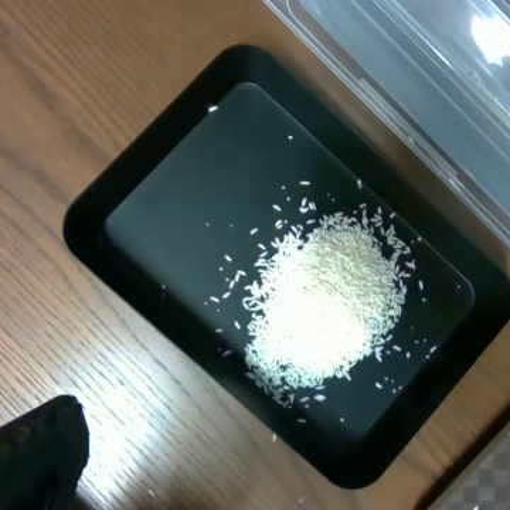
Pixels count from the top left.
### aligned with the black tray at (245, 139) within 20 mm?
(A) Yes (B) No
(B)

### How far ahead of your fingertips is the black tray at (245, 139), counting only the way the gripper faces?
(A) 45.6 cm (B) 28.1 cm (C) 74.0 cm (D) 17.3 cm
(B)

